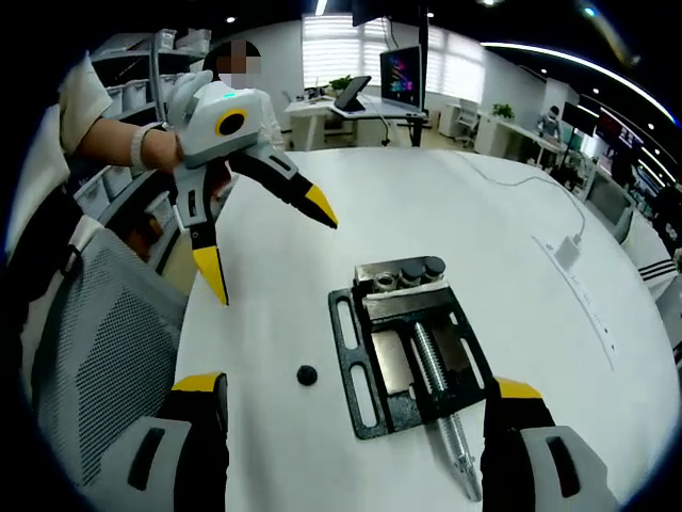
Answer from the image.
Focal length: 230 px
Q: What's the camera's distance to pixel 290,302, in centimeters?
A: 23.5
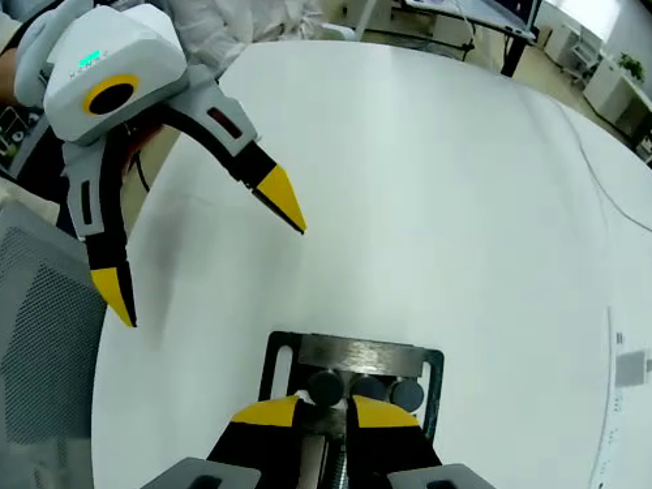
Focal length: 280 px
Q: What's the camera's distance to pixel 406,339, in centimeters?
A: 20.0
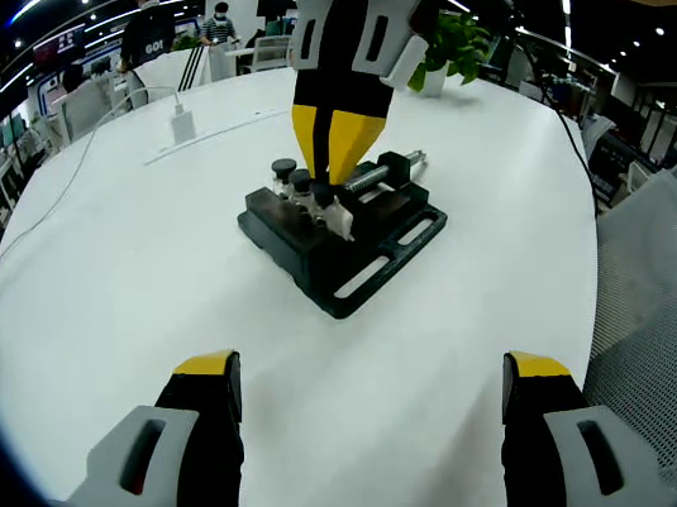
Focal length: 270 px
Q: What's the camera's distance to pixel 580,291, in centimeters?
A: 18.4
